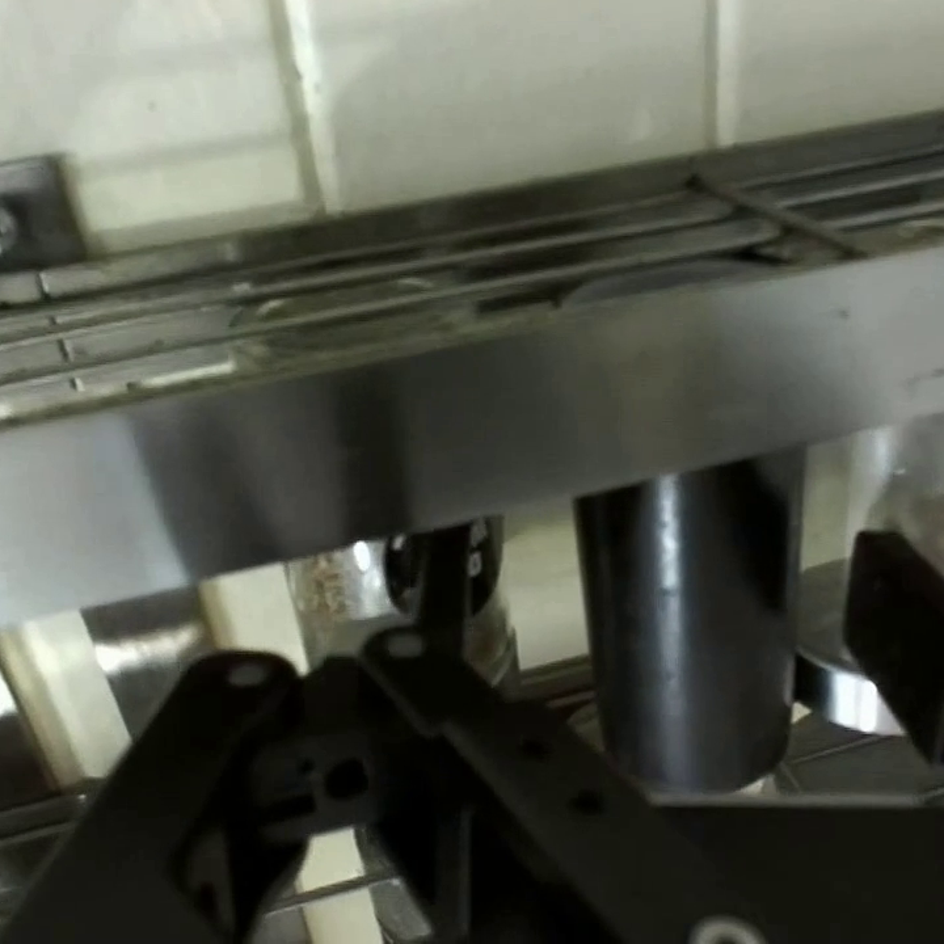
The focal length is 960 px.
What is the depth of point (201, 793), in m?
0.093
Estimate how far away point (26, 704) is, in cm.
21.9
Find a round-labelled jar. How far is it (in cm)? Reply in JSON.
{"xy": [341, 603], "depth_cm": 17.1}
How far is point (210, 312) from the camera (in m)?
0.168
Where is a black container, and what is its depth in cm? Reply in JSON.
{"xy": [690, 631], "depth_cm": 15.7}
